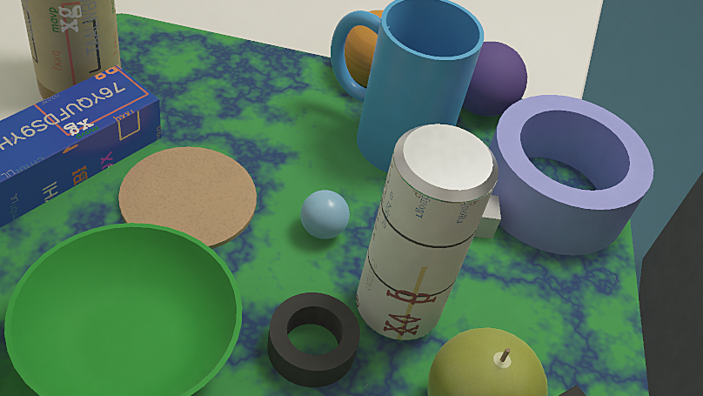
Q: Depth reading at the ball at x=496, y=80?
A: 58.0 cm.
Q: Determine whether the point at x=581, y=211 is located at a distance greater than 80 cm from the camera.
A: No.
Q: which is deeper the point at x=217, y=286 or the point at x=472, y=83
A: The point at x=472, y=83.
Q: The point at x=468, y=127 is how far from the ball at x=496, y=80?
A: 4.7 cm.
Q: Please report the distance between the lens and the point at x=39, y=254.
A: 47.9 cm.
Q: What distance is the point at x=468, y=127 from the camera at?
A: 61.1 cm.
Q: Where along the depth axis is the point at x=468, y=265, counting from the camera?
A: 52.1 cm.
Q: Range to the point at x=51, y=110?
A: 50.8 cm.
